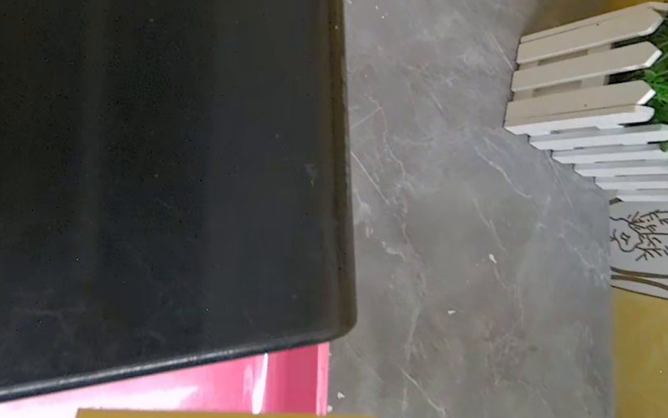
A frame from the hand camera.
Guess how far the point at (39, 247) is from the lens.
(1) 0.095 meters (2) 0.065 meters (3) 0.204 meters (4) 0.139 meters
4
How much distance separates the camera from the point at (123, 270)?
(1) 0.155 meters (2) 0.312 meters (3) 0.220 meters
1
In this picture, how far from the camera is the point at (491, 378)?
(1) 0.382 meters (2) 0.548 meters (3) 0.266 meters (4) 0.787 meters
2
What's the distance from my viewpoint to the point at (506, 63)?
(1) 0.567 meters (2) 0.370 meters
1
What is the depth value of the point at (439, 354)?
(1) 0.925 meters (2) 0.509 meters
2
How far into the scene is the point at (101, 348), counting from the camera?
(1) 0.320 meters (2) 0.151 meters
2
Depth to the point at (327, 324), please.
(1) 0.818 meters (2) 0.323 meters (3) 0.203 meters (4) 0.514 meters
3
Distance between the point at (439, 354) and the point at (506, 63) please
(1) 0.267 meters (2) 0.935 meters (3) 0.500 meters (4) 0.143 meters
1
